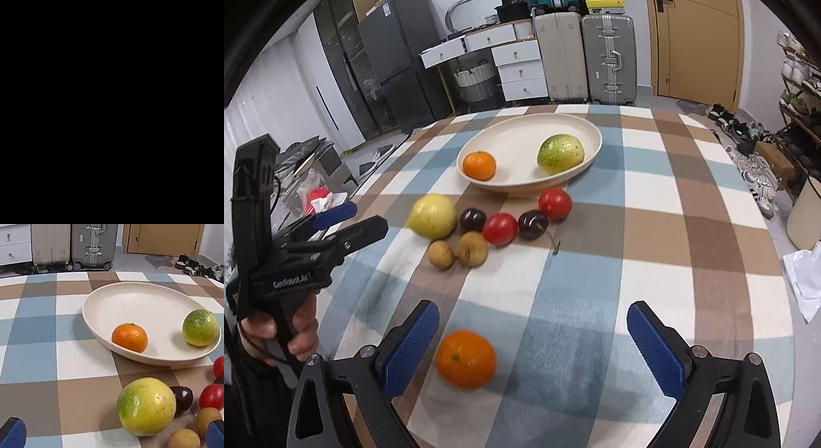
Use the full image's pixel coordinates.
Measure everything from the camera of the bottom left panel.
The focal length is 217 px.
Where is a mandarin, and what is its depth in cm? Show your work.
Location: (130, 337)
Edges: (113, 330), (148, 343)
Apparent span = √((148 − 113)² + (343 − 330)²) = 37 px
Physical span ≈ 5.4 cm
Distance from the camera = focal length × physical span / apparent span = 217 × 5.4 / 37 = 31.7 cm
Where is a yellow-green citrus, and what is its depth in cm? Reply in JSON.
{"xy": [146, 406], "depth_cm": 20.0}
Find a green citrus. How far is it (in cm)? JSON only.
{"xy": [201, 328], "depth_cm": 32.4}
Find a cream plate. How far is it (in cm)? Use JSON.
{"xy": [121, 301], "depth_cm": 44.3}
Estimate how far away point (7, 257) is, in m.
1.733
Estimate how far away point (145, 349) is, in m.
0.323
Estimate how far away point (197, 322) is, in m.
0.328
